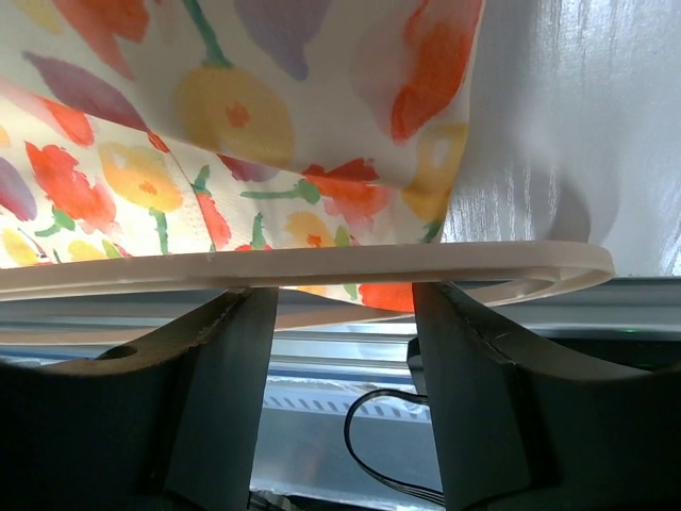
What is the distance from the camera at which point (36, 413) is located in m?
0.039

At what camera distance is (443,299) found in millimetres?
106

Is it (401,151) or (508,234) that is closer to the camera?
(401,151)

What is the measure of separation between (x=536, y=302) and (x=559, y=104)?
0.090m

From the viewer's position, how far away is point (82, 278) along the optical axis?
9.8 centimetres

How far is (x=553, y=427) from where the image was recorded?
0.051m

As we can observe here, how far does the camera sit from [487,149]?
0.133 meters

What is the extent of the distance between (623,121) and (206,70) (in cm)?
12.2

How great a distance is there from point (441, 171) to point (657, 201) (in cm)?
7.9

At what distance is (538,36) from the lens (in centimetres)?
10.8

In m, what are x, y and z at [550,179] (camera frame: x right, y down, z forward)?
(0.074, -0.029, 0.136)

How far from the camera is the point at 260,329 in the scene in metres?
0.118

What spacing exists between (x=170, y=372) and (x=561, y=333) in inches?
6.84

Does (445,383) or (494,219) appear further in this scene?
(494,219)

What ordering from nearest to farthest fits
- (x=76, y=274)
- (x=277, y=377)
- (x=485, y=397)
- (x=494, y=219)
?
(x=485, y=397)
(x=76, y=274)
(x=494, y=219)
(x=277, y=377)

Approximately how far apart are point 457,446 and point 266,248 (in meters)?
0.102

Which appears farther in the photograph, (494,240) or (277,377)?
(277,377)

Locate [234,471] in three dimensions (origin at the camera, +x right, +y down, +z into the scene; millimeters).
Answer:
(-23, 49, 98)

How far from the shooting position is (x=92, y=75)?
110 mm

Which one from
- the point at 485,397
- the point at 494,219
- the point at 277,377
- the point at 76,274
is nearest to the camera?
the point at 485,397

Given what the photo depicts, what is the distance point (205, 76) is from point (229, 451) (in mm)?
94

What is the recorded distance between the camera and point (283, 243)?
0.160 meters

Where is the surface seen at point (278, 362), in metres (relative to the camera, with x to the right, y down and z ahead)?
(-0.033, 0.060, 0.252)
